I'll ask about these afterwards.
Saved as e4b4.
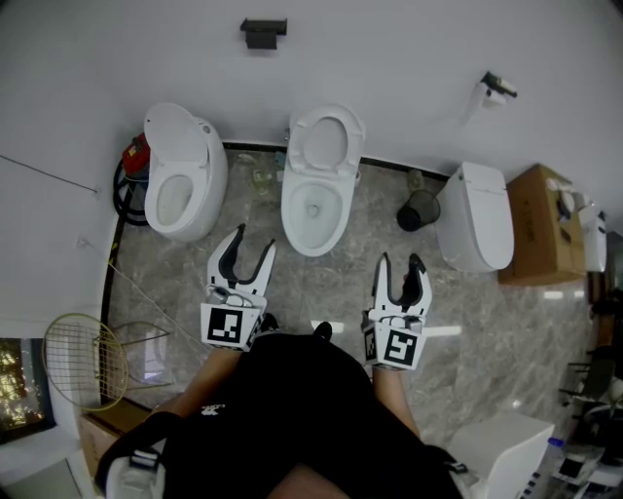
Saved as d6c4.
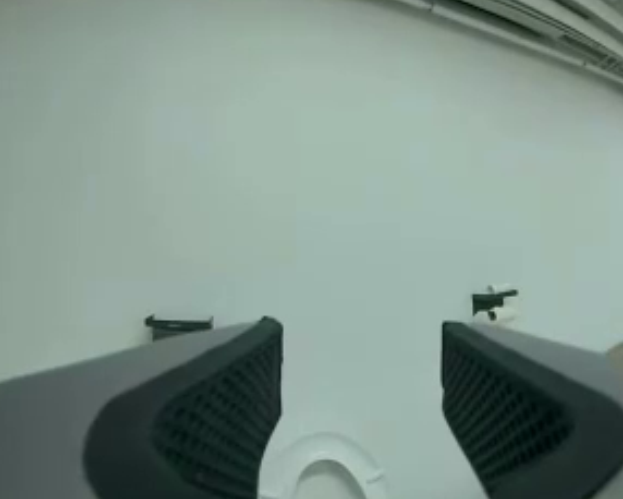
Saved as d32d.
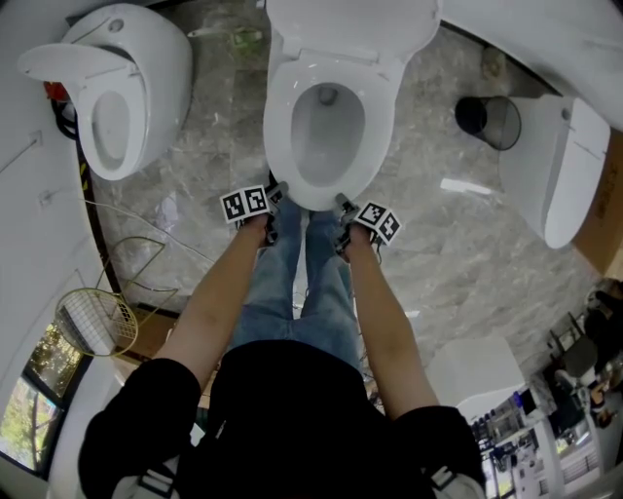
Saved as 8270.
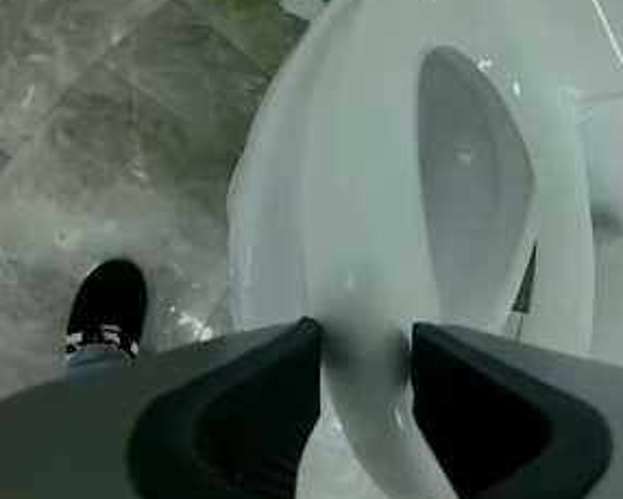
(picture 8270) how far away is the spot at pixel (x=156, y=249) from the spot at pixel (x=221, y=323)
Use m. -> 0.165 meters
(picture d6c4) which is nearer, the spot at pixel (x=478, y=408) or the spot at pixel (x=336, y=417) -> the spot at pixel (x=478, y=408)
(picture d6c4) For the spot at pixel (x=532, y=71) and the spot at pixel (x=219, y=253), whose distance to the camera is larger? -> the spot at pixel (x=532, y=71)
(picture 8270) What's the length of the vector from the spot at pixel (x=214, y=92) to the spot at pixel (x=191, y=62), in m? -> 0.072 meters
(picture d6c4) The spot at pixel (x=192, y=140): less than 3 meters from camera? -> yes
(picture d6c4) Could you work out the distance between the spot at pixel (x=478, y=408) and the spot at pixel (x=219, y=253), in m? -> 1.010 meters
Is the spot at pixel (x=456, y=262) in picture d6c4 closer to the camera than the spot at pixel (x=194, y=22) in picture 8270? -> no
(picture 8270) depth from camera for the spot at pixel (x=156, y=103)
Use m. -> 0.505 meters
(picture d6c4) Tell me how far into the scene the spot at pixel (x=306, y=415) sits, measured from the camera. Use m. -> 1.052 meters
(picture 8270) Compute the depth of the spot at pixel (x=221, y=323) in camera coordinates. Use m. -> 0.579 meters
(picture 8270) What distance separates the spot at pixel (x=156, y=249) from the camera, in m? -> 0.530 meters
